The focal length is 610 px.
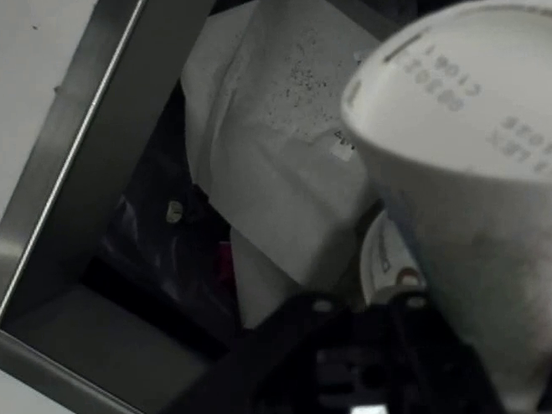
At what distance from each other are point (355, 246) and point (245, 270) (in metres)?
0.106

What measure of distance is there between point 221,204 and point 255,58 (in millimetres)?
113

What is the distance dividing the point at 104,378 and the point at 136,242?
16.7 centimetres

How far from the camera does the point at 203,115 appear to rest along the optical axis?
493 mm

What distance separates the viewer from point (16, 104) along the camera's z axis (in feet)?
0.978

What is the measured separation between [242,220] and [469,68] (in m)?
0.353

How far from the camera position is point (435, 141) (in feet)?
0.375

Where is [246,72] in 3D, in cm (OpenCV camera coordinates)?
(-2.0, -9.8, 45.5)

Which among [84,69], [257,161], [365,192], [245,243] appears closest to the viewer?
[84,69]

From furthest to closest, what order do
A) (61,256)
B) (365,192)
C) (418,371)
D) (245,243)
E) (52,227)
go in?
(245,243) → (365,192) → (61,256) → (52,227) → (418,371)

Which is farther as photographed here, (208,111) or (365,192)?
(208,111)

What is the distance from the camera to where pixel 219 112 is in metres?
0.478

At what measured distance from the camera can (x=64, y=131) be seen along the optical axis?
294mm

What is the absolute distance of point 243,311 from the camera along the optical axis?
18.92 inches

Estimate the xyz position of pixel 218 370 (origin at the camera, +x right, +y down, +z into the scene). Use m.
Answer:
(-0.010, 0.028, 0.106)

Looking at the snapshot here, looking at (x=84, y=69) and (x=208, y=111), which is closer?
(x=84, y=69)

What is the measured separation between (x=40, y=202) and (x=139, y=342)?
10.4 centimetres

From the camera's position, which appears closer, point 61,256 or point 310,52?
point 61,256

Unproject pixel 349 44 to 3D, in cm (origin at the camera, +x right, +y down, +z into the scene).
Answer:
(4.8, -10.6, 39.9)

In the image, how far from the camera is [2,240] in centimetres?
31.2

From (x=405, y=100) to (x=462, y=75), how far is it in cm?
1.3

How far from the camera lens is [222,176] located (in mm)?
477

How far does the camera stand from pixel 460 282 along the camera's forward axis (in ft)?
0.365
